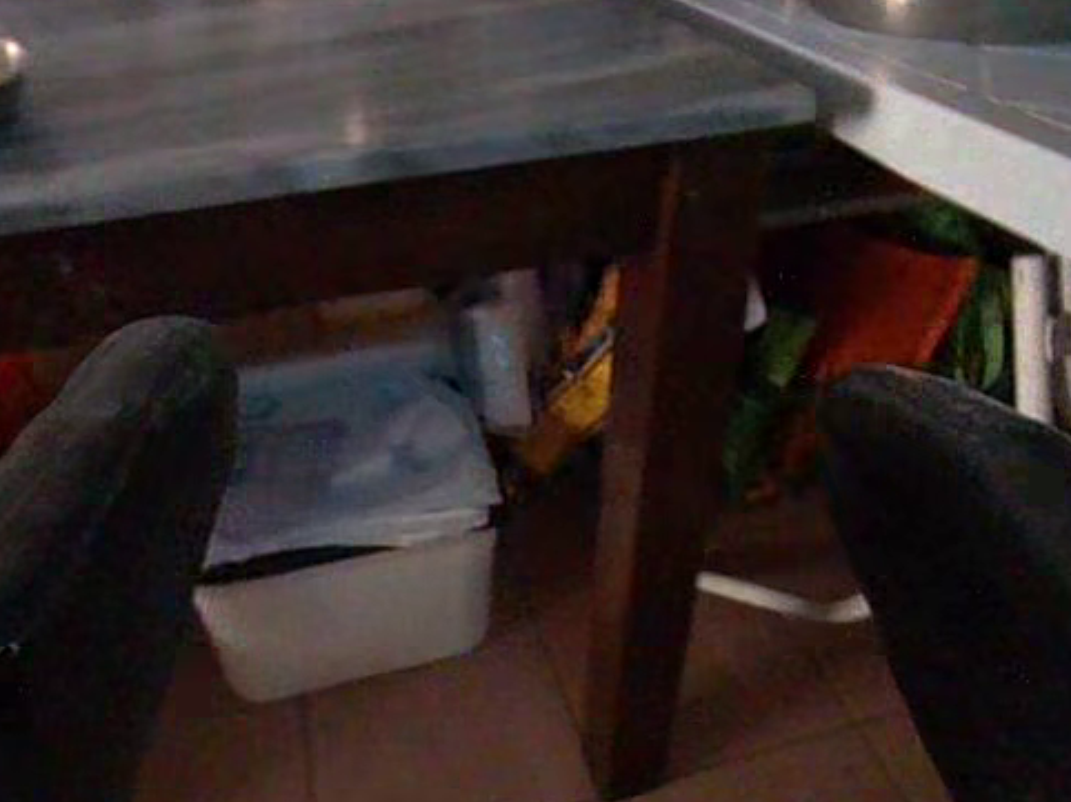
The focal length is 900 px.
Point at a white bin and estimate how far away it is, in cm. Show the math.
Location: (314, 627)
Edges: (213, 648), (490, 592)
Span in the image = sqrt((490 - 213)^2 + (648 - 592)^2) = 283 px
Actual span ≈ 28.7 cm
Depth = focal length * actual span / span in the image = 900 * 28.7 / 283 = 91.3 cm
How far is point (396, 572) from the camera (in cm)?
88.5
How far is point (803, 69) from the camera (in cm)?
54.2
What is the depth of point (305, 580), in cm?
86.6
